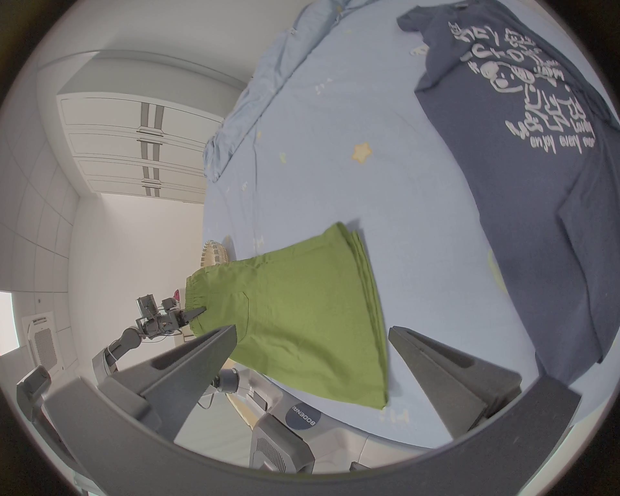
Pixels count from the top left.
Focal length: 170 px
Is distance camera to the spot at pixel (372, 247) smaller than 32 cm? Reply YES or NO.

YES

Is distance camera to the spot at pixel (243, 297) smaller than 20 cm? Reply YES or NO.

NO

Is distance camera to the spot at pixel (269, 382) smaller than 90 cm? Reply YES or NO.

YES

